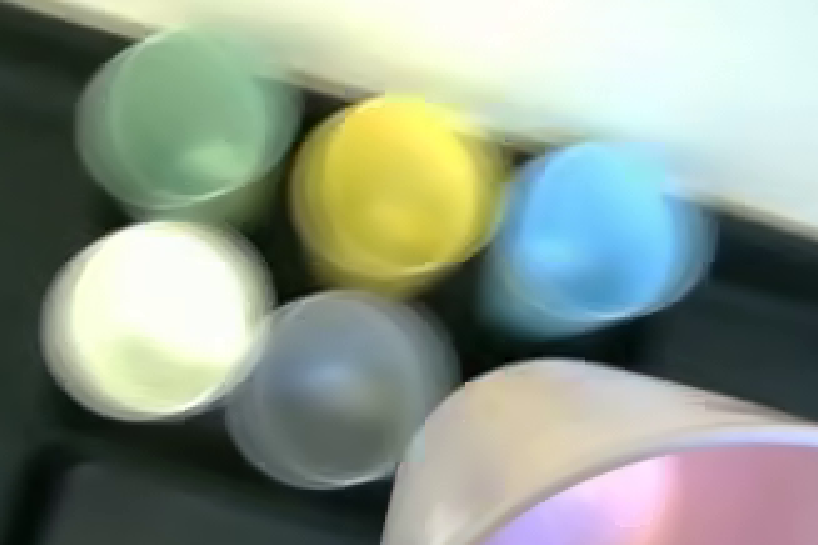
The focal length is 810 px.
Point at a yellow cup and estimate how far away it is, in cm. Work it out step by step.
Pixel: (398, 168)
Edge pixels: (376, 290), (414, 98)
Apparent size = √((414 - 376)² + (290 - 98)²) = 196 px
True size ≈ 8.3 cm
Distance = focal length · true size / apparent size = 810 · 8.3 / 196 = 34.3 cm
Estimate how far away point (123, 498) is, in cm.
38.0
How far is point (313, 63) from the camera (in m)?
0.372
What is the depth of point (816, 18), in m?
0.271
